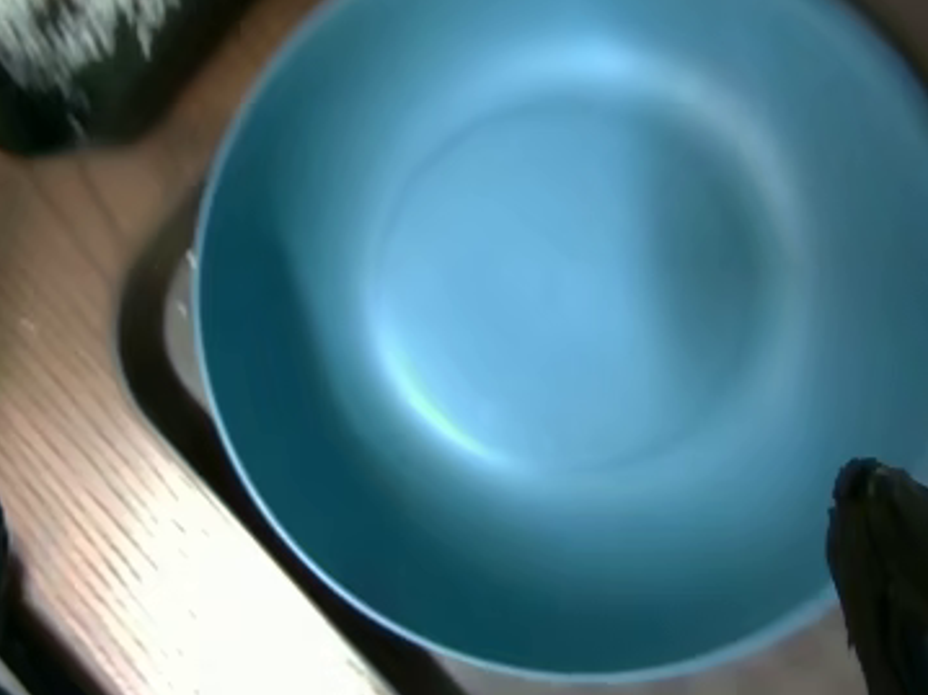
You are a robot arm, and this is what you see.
[request] Compute the lateral displacement of the black tray seen at x=34, y=122 from the center of the fingertips.
A) right: 13.3 centimeters
B) left: 13.3 centimeters
[reply] B)
[request] What's the distance from my viewpoint to the black tray seen at x=34, y=122?
A) 30.2 centimeters
B) 52.9 centimeters
[reply] A)
